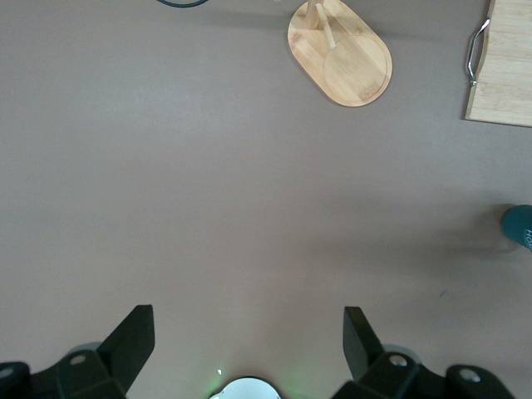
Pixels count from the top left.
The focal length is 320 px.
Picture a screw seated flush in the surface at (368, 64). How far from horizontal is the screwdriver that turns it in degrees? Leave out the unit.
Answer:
90
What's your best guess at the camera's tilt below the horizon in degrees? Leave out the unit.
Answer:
80
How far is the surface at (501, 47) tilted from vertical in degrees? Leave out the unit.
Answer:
90
